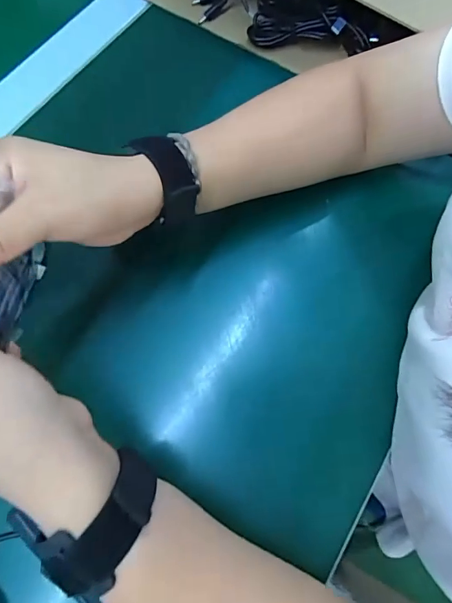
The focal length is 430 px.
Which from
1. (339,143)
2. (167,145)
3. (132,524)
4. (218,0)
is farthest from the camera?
(218,0)

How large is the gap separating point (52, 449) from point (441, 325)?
0.740ft

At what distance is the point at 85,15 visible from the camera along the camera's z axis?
1.379ft

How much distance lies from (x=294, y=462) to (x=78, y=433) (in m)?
0.158

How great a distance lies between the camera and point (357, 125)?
0.288m

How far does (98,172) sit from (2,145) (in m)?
0.048

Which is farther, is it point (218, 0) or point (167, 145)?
point (218, 0)

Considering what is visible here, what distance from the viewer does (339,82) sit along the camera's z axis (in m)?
0.279

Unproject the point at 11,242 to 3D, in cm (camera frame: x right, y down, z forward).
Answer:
(-10.3, -3.0, 20.7)

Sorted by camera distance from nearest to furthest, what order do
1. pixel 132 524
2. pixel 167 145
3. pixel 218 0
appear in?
pixel 132 524 → pixel 167 145 → pixel 218 0

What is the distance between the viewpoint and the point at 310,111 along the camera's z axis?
0.920ft

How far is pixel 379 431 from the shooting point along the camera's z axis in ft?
1.027

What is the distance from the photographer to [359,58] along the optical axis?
29.1 cm

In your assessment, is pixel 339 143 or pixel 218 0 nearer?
pixel 339 143

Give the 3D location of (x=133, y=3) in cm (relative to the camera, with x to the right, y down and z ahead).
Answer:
(-9.8, -31.7, 42.2)

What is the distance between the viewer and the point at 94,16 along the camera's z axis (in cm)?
42.3

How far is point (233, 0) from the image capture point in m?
0.407

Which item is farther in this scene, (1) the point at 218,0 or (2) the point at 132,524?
(1) the point at 218,0

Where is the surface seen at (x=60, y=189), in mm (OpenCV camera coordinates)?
(-84, -59, 217)

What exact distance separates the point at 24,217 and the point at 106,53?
0.285 meters

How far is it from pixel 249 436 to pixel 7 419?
0.563 feet

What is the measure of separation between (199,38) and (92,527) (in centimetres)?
42.1

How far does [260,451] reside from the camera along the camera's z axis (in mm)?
313
